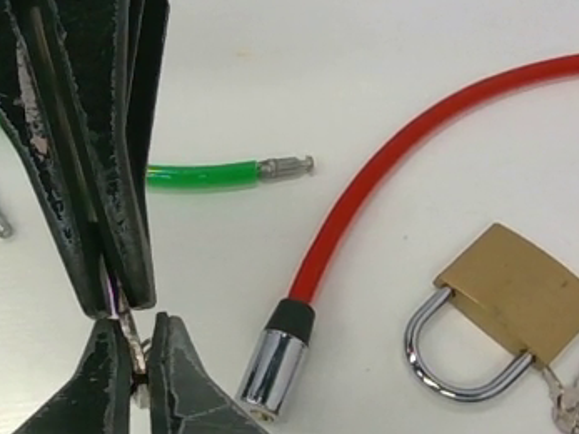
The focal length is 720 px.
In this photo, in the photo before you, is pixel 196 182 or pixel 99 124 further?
pixel 196 182

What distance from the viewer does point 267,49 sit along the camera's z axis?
49.2cm

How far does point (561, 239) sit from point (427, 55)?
0.492 feet

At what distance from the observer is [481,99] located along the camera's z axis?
1.588ft

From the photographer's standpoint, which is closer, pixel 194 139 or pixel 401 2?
pixel 194 139

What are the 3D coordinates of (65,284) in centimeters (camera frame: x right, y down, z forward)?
(-12.2, 3.7, 37.9)

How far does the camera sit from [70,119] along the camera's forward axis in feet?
0.417

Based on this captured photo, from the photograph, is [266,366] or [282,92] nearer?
[266,366]

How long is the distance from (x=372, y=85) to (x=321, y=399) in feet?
0.704

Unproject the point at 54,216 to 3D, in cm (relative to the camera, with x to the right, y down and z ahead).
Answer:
(-4.5, 0.0, 13.4)

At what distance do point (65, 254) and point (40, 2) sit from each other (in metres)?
0.049

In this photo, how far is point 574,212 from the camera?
44.5cm

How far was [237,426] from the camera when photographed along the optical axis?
0.088 metres

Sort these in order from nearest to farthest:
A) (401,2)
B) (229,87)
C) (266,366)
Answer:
(266,366) < (229,87) < (401,2)

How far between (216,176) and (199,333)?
9.6 cm

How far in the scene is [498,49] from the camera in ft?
1.679

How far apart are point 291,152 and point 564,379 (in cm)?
19.0

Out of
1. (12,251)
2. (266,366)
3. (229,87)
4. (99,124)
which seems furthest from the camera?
(229,87)

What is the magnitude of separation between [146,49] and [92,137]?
0.049m

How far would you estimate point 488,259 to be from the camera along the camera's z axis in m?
0.402

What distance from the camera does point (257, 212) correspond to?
16.52 inches

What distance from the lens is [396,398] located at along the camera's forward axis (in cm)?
36.8

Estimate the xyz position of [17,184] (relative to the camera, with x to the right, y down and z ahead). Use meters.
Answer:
(-0.162, -0.020, 0.412)
